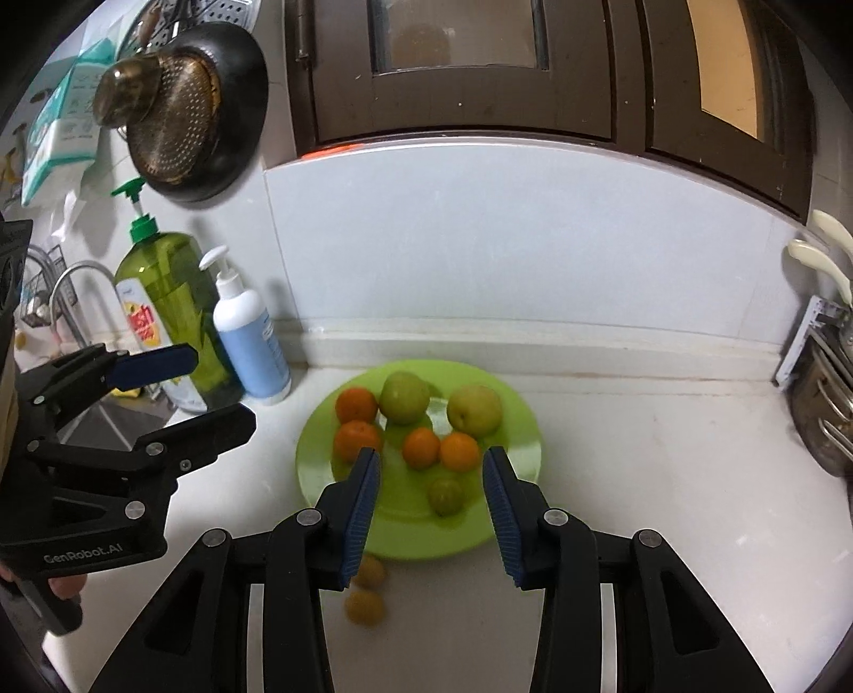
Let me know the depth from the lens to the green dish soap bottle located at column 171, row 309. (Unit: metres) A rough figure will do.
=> 0.25 m
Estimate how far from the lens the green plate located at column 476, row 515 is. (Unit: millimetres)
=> 228 mm
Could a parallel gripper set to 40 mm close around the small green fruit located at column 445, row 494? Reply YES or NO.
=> YES
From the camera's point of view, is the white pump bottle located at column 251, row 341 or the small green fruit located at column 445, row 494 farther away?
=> the white pump bottle
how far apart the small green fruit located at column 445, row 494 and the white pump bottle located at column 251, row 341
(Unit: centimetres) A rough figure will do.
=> 24 cm
